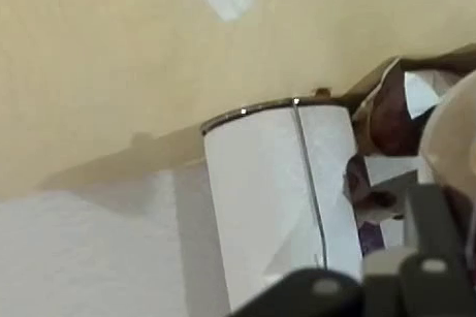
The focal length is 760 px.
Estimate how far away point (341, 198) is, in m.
0.77
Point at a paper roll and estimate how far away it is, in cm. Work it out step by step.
Pixel: (279, 151)
Edge pixels: (215, 215), (344, 193)
Apparent size = √((344 - 215)² + (215 - 193)²) = 131 px
Actual size ≈ 13.8 cm
Distance = focal length · actual size / apparent size = 760 · 13.8 / 131 = 80.1 cm
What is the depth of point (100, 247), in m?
0.99
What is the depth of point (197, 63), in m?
0.57
